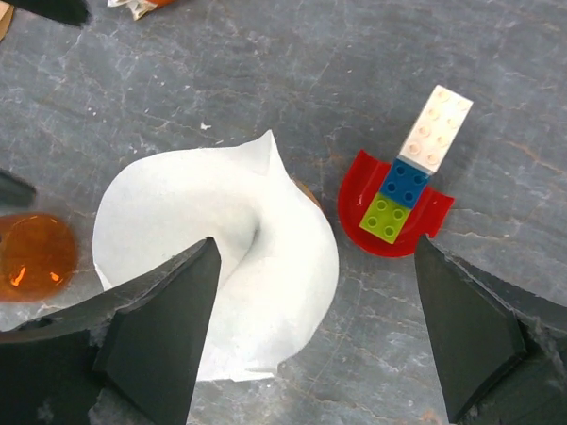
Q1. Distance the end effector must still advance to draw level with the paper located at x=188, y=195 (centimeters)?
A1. 3.2 centimeters forward.

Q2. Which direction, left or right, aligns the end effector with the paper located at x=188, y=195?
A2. Left, no doubt.

